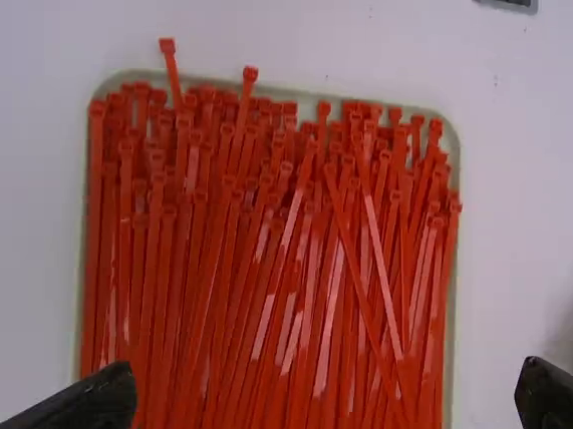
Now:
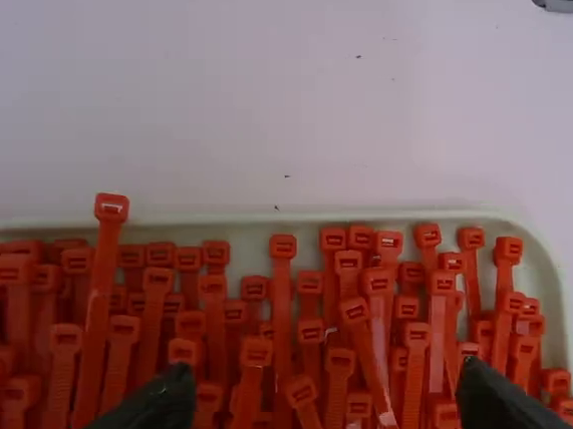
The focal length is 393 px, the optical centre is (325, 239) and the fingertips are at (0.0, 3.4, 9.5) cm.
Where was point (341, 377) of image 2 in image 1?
[348, 168]
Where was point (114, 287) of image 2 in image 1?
[247, 117]
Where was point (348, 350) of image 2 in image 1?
[352, 156]
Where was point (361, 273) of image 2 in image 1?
[361, 122]
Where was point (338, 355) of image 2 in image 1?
[347, 158]
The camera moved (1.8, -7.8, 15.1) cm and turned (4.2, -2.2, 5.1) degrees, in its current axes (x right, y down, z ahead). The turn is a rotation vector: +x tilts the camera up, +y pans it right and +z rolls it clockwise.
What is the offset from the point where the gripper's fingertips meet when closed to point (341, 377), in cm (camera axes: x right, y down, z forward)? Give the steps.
Match in image 1: (348, 168)
Lens distortion: small
Corrected for the turn = (348, 168) rotated by (-4.2, 2.2, -5.1) degrees = (358, 195)
Parallax in y = 195 − 377 = -182 px
Pixels from centre = 195 − 239 = -44 px
Depth = (focal length × move down − pixels from centre × move ahead) / parallax = (393 × (-7.8) − (-44) × 15.1) / (-182) = (-3065.4 − (-664.4)) / (-182) = -2401 / (-182) = 13.2 cm
Right of the camera = (x − centre x) × depth / focal length = (341 − 325) × 13.2 / 393 = 0.5 cm
Down from the camera = (y − centre y) × depth / focal length = (377 − 239) × 13.2 / 393 = 4.6 cm
From the fingertips = (right, down, depth) − fingertips = (0.5, 4.6, 13.2) − (0.0, 3.4, 9.5) = (0.5, 1.2, 3.7) cm
Between the fingers? no
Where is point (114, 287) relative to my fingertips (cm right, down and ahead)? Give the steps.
Match in image 1: (247, 117)
Lens distortion: small
Corrected for the turn = (247, 117) rotated by (-4.2, 2.2, -5.1) degrees = (255, 155)
Parallax in x = 255 − 114 = 141 px
Pixels from centre = 255 − 325 = -70 px
Depth = (focal length × move right − pixels from centre × move ahead) / parallax = (393 × 1.8 − (-70) × 15.1) / 141 = (707.4 − (-1057)) / 141 = 1764.4 / 141 = 12.5 cm
Right of the camera = (x − centre x) × depth / focal length = (114 − 325) × 12.5 / 393 = -6.7 cm
Down from the camera = (y − centre y) × depth / focal length = (287 − 239) × 12.5 / 393 = 1.5 cm
From the fingertips = (right, down, depth) − fingertips = (-6.7, 1.5, 12.5) − (0.0, 3.4, 9.5) = (-6.7, -1.9, 3.0) cm
Between the fingers? no
